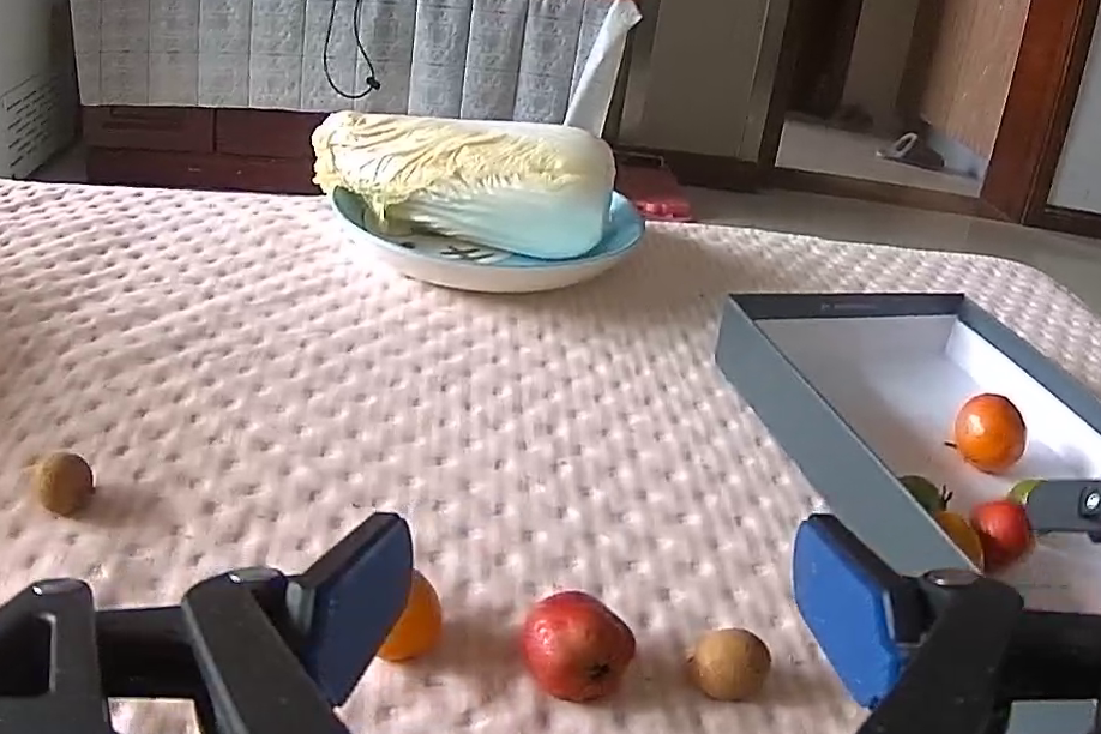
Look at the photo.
Which sits in front relative to the camera, the box or the brown longan? The brown longan.
Planning a pinch grasp: is the red fruit narrower than the 2cm finger gap? No.
What distance is the blue bowl from the camera at? 50.5cm.
Estimate the distance from the camera to the red fruit. 26.3cm.
